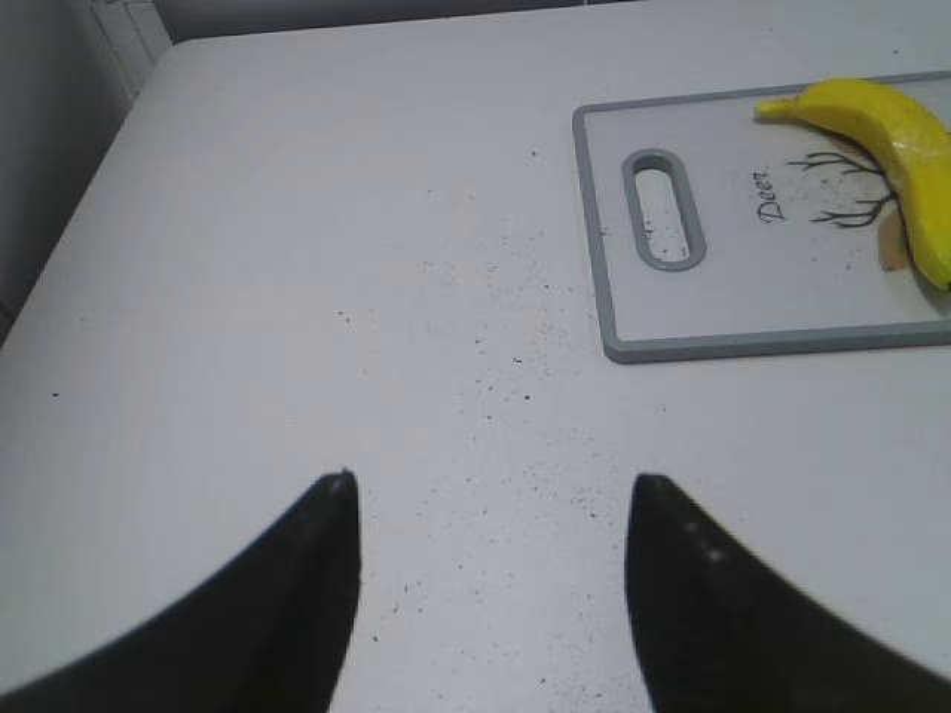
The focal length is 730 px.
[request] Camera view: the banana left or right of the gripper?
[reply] right
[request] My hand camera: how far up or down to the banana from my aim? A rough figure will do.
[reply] 32 mm up
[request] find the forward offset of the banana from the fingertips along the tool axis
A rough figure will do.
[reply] about 347 mm
